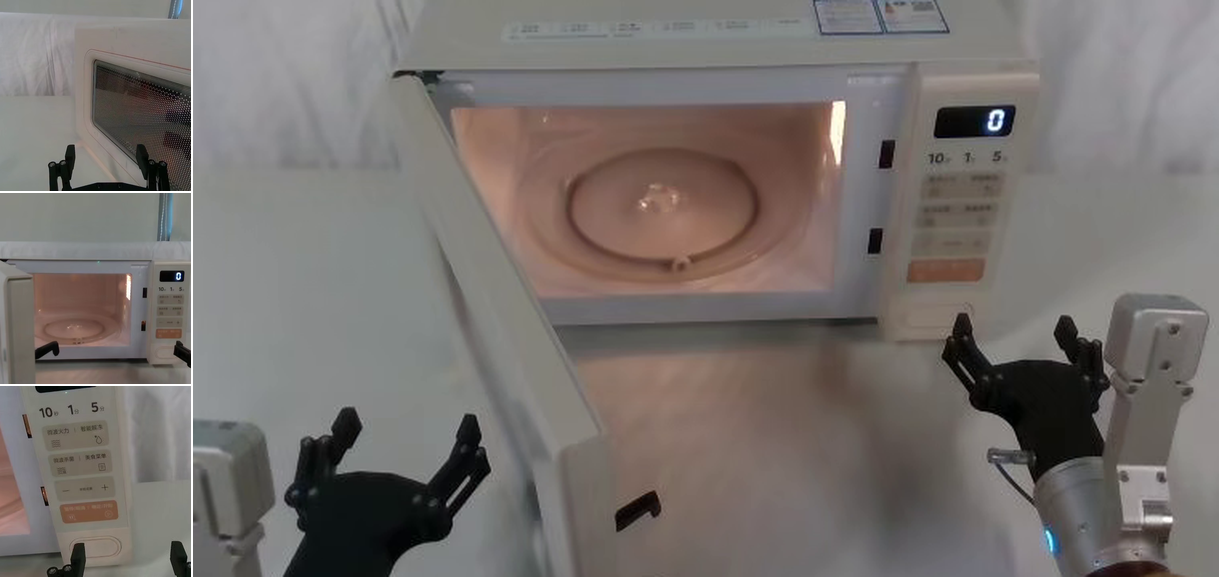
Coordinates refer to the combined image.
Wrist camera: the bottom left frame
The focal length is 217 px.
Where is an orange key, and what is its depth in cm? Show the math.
Pixel: (88, 512)
Endpoints: (61, 514), (118, 509)
Apparent span = √((118 − 61)² + (514 − 509)²) = 57 px
Physical span ≈ 5.9 cm
Distance from the camera = focal length × physical span / apparent span = 217 × 5.9 / 57 = 22.5 cm
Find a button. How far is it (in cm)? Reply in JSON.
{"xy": [95, 547], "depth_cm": 24.0}
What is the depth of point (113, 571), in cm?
26.0
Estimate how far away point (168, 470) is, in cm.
55.3
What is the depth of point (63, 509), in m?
0.221
